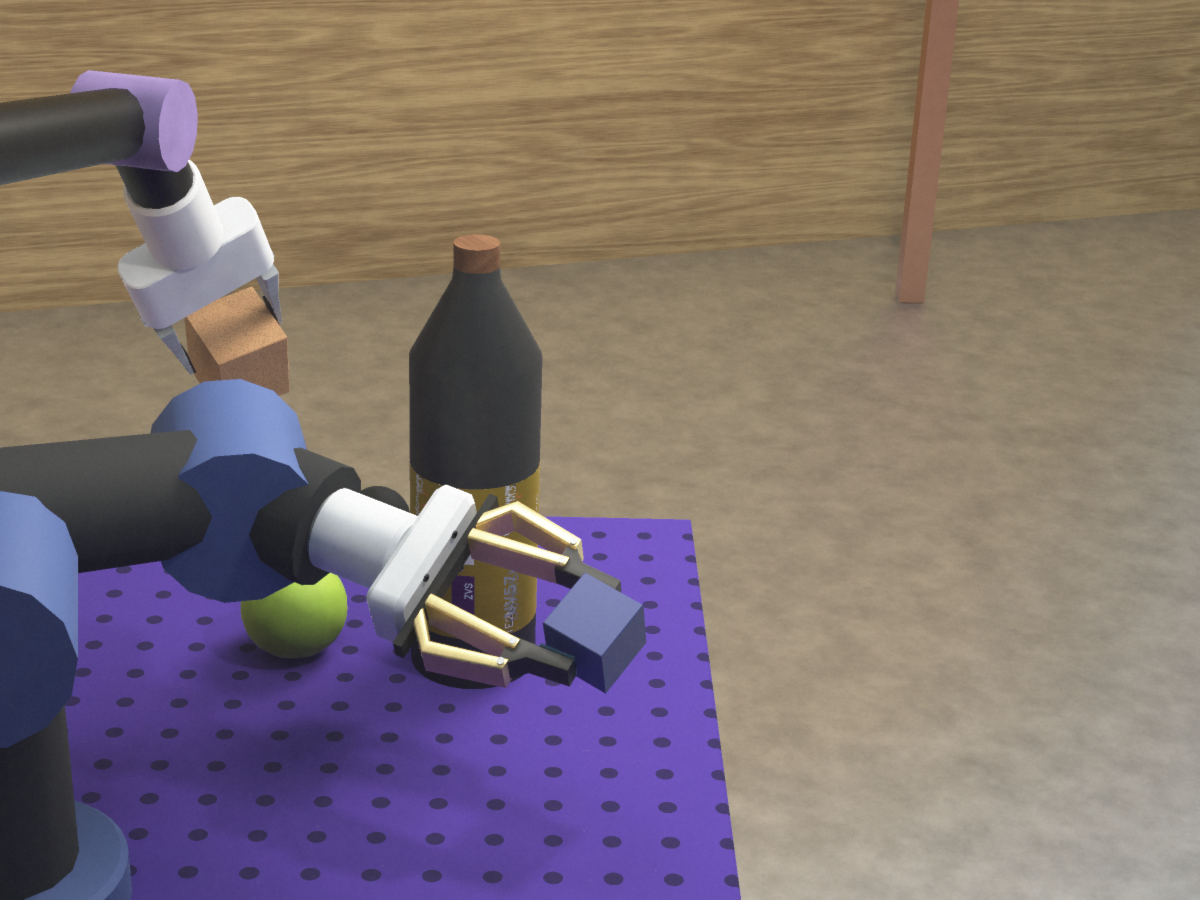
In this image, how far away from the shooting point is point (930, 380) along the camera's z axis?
3770mm

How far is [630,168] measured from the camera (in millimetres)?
4228

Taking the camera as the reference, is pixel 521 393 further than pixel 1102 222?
No

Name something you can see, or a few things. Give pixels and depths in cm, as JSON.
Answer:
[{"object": "box", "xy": [238, 342], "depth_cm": 163.0}]

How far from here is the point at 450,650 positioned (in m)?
1.13

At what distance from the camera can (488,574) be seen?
132.5cm

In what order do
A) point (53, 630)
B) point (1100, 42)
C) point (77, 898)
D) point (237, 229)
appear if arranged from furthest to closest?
point (1100, 42)
point (237, 229)
point (77, 898)
point (53, 630)

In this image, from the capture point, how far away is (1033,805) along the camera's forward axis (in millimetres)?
2541

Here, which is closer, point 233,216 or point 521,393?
point 521,393

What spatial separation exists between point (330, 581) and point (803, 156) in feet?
10.29

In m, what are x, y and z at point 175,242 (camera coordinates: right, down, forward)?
(-0.321, -0.157, 1.490)

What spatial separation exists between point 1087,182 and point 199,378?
335.2cm

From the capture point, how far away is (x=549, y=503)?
3253 mm

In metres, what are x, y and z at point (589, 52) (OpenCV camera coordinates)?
(-0.022, -0.824, 4.085)

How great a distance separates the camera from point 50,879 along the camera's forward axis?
109.8 cm

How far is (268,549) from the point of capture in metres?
1.18

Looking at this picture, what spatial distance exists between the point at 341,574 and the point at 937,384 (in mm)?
2696

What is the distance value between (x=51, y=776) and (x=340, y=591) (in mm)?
333
